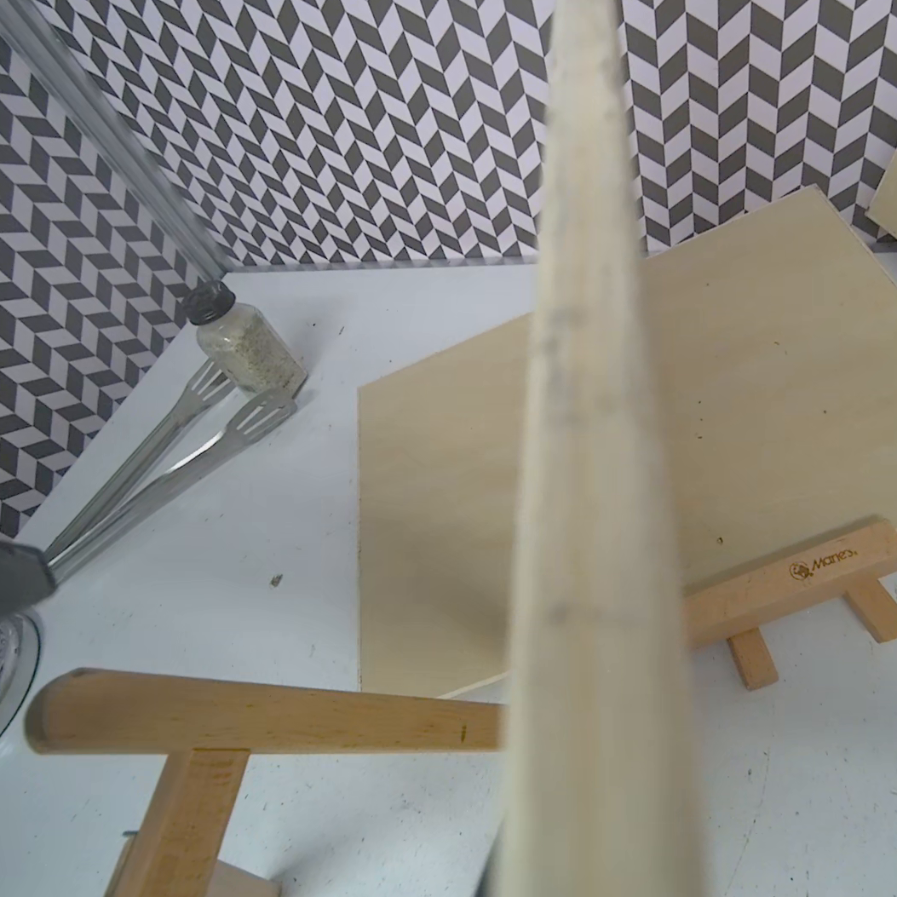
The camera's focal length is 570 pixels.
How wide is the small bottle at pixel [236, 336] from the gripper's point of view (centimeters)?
6.2

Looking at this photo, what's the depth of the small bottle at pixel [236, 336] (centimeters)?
54.1

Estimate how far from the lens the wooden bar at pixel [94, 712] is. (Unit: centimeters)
15.0

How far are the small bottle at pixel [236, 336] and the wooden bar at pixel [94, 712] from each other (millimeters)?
453

